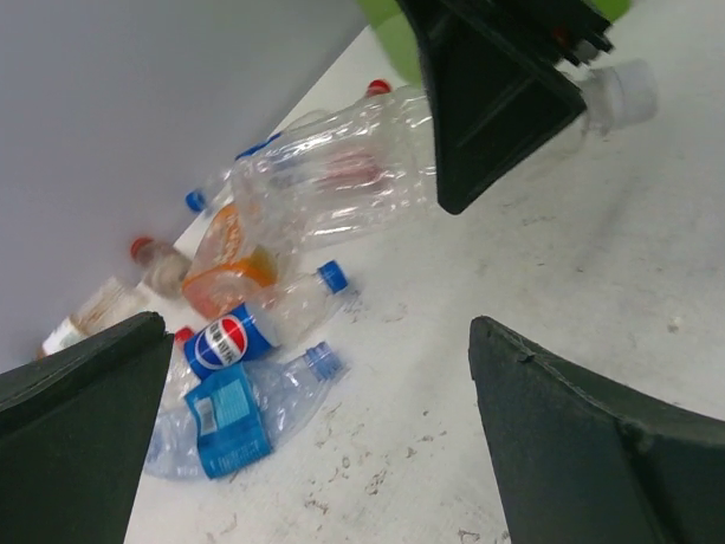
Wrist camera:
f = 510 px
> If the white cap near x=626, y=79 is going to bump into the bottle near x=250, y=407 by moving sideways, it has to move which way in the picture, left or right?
left
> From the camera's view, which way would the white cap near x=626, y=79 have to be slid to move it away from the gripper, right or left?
right
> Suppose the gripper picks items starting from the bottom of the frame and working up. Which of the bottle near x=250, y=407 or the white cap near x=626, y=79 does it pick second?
the white cap
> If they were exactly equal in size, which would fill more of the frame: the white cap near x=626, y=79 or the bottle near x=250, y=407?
the white cap
